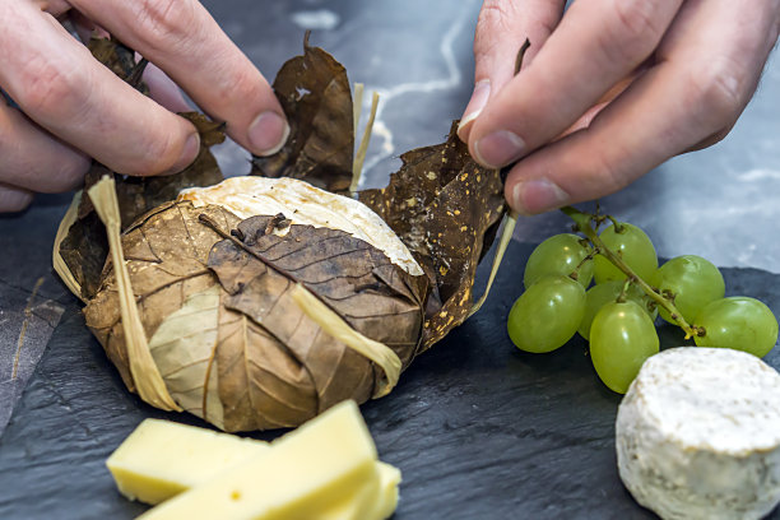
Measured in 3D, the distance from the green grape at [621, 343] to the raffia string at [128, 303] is 0.13 m.
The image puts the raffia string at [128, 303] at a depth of 0.30 m.
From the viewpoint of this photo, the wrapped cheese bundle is 0.31 m away.
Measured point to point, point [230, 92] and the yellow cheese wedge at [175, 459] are 0.12 m apart.
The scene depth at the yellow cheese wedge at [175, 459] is 0.28 m.
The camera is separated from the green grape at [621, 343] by 0.31 m.
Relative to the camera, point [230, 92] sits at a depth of 0.35 m.
